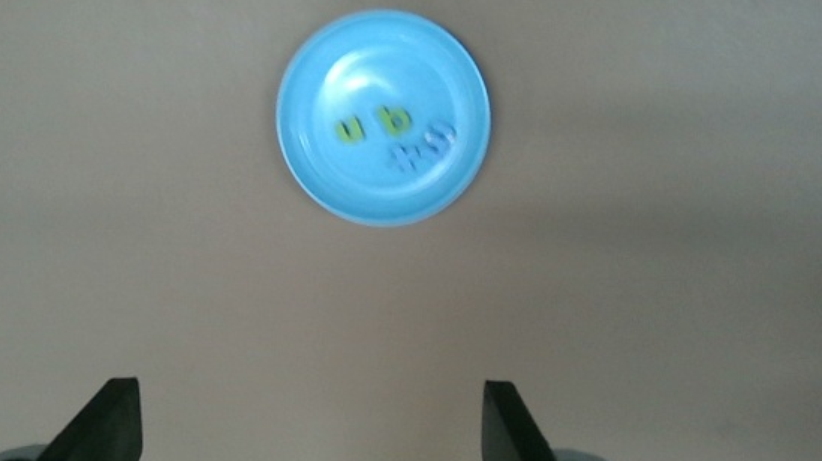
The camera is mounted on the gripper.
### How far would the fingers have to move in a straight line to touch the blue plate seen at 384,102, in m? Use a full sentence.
The gap from the gripper tips to the blue plate seen at 384,102 is around 0.425 metres.

